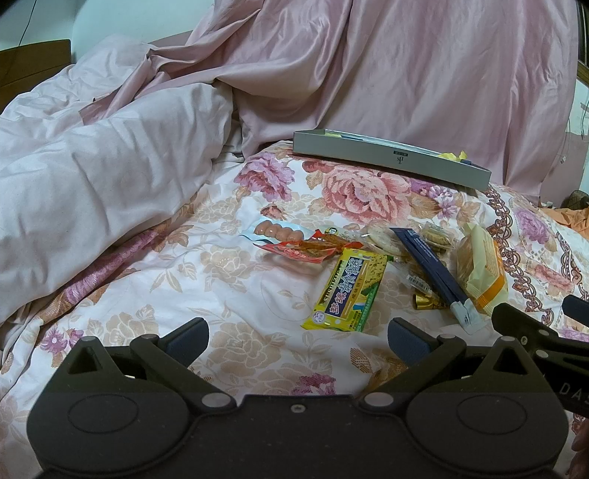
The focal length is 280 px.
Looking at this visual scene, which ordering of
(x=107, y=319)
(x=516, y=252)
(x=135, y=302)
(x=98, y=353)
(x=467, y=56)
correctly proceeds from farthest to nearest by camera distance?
(x=467, y=56)
(x=516, y=252)
(x=135, y=302)
(x=107, y=319)
(x=98, y=353)

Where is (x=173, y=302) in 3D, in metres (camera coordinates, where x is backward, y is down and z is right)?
(-0.248, 0.060, -0.119)

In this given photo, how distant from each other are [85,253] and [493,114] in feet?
3.048

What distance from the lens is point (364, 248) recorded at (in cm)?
34.1

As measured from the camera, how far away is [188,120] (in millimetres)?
370

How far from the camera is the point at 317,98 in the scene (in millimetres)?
594

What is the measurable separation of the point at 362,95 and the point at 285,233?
1.682ft

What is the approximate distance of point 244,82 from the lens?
44.3cm

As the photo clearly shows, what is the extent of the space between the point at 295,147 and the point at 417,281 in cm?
29.9

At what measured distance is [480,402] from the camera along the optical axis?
0.151 feet

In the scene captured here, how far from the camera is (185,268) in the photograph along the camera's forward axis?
28.6cm

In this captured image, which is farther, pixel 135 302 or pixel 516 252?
pixel 516 252

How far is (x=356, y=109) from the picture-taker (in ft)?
2.181

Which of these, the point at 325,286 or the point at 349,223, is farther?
the point at 349,223

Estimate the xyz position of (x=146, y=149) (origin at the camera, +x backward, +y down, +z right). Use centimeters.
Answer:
(-29.7, -11.4, -18.3)

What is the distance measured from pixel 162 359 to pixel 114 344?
0.164 meters

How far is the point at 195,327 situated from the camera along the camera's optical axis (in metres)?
0.117

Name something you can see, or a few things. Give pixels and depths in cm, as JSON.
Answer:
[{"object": "red wrapper", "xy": [306, 250], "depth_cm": 31.8}, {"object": "floral sheet", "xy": [228, 279], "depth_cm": 28.3}, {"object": "yellow cracker pack", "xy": [349, 290], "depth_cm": 25.8}]
